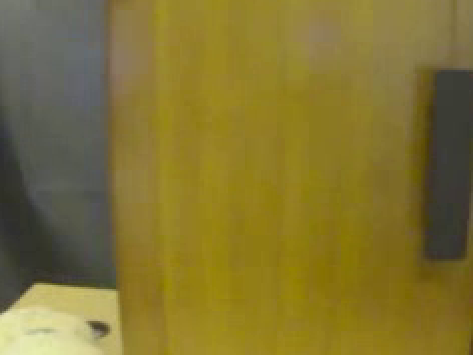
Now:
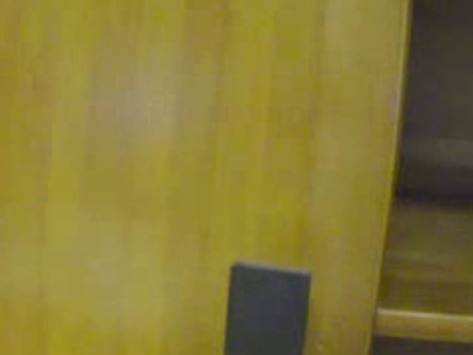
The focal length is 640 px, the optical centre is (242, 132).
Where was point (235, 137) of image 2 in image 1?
[404, 11]
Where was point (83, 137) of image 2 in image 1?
[312, 17]
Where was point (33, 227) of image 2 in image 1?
[277, 80]
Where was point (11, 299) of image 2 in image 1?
[258, 136]
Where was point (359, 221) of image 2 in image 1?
out of view
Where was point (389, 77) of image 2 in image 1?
out of view
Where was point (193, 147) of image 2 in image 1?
[380, 18]
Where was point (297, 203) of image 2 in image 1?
[442, 47]
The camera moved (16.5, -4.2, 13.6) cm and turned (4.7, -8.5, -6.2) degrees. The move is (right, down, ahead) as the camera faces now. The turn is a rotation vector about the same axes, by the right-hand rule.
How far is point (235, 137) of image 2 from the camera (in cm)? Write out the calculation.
Match in image 1: (404, 11)
Lens distortion: too large to triangulate
Depth by eye ≈ 23.0 cm
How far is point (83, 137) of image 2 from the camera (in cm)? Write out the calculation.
Match in image 1: (312, 17)
Lens distortion: too large to triangulate
Depth by eye ≈ 23.7 cm
